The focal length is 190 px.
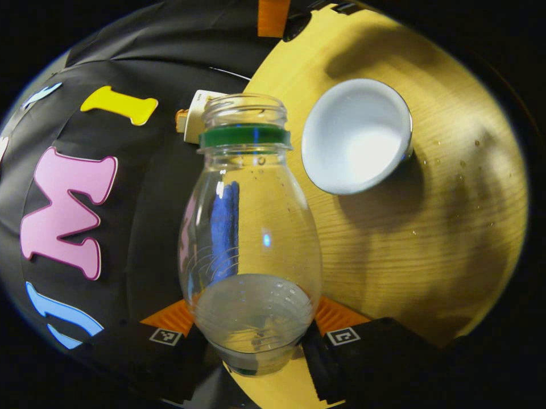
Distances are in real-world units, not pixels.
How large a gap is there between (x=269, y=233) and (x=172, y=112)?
61.1 centimetres

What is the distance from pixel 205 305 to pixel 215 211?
2.05 inches

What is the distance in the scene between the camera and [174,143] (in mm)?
444

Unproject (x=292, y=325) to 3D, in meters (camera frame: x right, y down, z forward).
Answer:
(0.012, 0.068, 0.071)

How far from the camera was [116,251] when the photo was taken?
0.28 meters

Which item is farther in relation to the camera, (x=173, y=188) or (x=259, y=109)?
(x=173, y=188)

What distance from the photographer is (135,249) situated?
12.06 inches

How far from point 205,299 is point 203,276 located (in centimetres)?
1.4

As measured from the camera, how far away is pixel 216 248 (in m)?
0.07

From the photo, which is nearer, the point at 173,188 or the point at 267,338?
the point at 267,338

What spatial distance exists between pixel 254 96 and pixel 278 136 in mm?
24

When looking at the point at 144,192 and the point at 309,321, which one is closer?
the point at 309,321

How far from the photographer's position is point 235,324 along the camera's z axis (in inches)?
2.63

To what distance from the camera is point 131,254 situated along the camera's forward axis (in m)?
0.30

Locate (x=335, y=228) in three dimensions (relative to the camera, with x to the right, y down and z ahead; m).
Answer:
(0.061, 0.026, 0.168)

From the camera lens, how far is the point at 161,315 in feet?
0.24

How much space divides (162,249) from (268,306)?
381 mm

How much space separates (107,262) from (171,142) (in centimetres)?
40.6

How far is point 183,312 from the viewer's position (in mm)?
83

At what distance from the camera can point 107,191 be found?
296 mm

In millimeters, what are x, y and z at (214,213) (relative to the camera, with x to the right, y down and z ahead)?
(-22, 4, 67)
